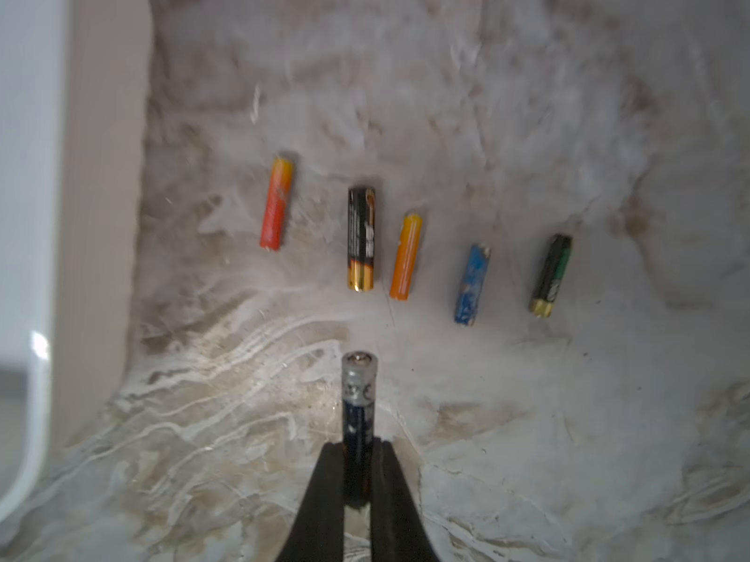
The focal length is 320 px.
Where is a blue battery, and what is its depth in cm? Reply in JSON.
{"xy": [479, 256], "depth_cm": 16.7}
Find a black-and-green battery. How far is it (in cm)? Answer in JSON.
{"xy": [560, 248], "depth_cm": 17.0}
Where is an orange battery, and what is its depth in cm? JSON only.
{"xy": [410, 235], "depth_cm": 16.4}
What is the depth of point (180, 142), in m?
0.16
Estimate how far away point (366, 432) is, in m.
0.09
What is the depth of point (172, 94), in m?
0.15
